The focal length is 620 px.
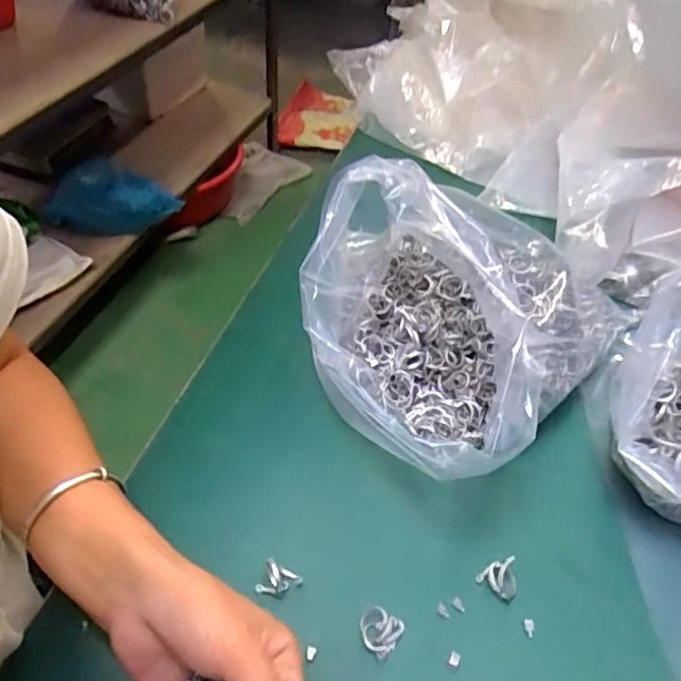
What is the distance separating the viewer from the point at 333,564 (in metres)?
0.407

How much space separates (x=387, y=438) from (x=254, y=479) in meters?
0.107

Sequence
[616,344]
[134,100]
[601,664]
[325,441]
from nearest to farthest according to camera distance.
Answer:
[601,664] < [325,441] < [616,344] < [134,100]

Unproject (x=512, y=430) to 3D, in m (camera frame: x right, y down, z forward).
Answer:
(0.104, 0.054, 0.372)

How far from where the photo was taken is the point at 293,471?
0.448m

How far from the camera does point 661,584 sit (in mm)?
418

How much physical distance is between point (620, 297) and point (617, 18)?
288mm

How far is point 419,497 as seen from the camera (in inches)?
17.33

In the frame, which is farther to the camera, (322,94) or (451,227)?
(322,94)

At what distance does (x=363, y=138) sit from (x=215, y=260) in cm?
93.4

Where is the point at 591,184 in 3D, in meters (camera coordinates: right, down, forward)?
(0.240, -0.150, 0.591)

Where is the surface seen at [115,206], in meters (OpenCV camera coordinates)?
(-0.510, -0.304, 1.398)

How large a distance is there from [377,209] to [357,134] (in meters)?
0.361

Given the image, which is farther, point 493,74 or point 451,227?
point 493,74

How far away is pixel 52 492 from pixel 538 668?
12.02 inches

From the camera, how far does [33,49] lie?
4.480 feet

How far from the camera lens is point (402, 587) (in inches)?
15.73

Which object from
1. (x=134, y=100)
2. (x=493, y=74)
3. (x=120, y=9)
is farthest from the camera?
(x=134, y=100)

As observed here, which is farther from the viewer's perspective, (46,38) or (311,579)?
(46,38)

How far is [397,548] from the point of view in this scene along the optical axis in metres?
0.416

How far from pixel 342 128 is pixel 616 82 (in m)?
1.649

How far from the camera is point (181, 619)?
27.9cm

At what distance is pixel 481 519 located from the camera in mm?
439
